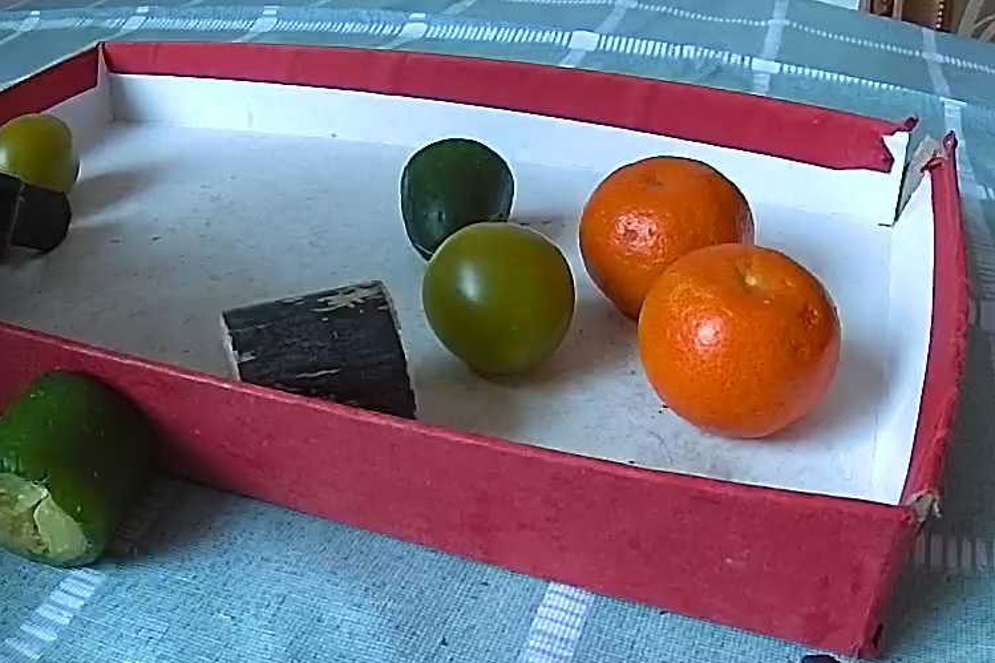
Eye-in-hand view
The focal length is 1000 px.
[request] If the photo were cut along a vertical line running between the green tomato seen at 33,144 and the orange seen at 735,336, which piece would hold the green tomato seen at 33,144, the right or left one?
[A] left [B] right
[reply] [A] left
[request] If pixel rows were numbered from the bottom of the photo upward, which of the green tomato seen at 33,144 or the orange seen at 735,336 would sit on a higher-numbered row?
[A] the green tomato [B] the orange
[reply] [A] the green tomato
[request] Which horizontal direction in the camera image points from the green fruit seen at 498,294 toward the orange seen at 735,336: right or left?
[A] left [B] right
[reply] [B] right
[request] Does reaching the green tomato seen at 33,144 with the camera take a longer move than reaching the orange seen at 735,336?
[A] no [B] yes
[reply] [B] yes
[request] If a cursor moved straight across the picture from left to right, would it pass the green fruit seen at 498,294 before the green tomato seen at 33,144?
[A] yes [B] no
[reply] [B] no
